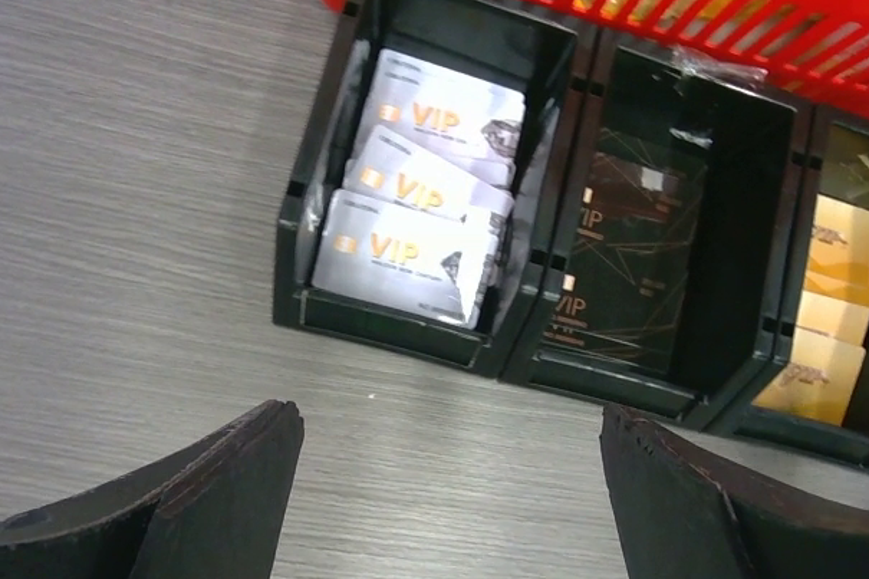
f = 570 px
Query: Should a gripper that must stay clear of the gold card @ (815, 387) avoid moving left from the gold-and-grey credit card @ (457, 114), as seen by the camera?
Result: no
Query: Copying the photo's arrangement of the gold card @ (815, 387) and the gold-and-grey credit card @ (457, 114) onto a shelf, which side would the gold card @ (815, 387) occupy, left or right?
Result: right
